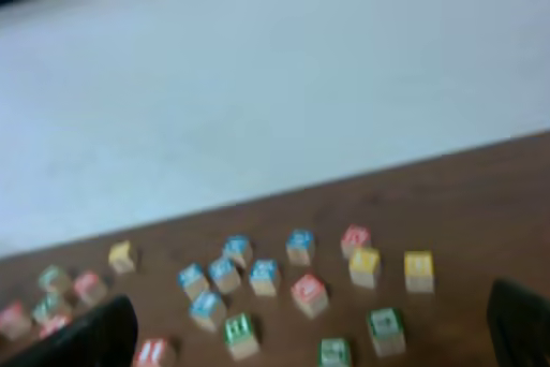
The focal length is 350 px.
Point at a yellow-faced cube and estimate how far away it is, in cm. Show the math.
Pixel: (417, 259)
Edges: (419, 251), (419, 291)
Apparent span = 291 − 251 = 40 px
True span ≈ 4.6 cm
Distance from the camera = focal length × true span ÷ apparent span = 350 × 4.6 ÷ 40 = 40.2 cm
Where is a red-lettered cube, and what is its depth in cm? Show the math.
Pixel: (310, 295)
Edges: (297, 281), (324, 309)
Apparent span = √((324 − 297)² + (309 − 281)²) = 39 px
True span ≈ 4.7 cm
Distance from the camera = focal length × true span ÷ apparent span = 350 × 4.7 ÷ 39 = 42.2 cm
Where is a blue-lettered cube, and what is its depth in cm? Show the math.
Pixel: (265, 275)
Edges: (265, 260), (265, 295)
Apparent span = 295 − 260 = 35 px
True span ≈ 4.5 cm
Distance from the camera = focal length × true span ÷ apparent span = 350 × 4.5 ÷ 35 = 45.0 cm
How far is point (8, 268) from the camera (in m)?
0.641
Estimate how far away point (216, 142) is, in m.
0.579
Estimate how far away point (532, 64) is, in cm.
55.0
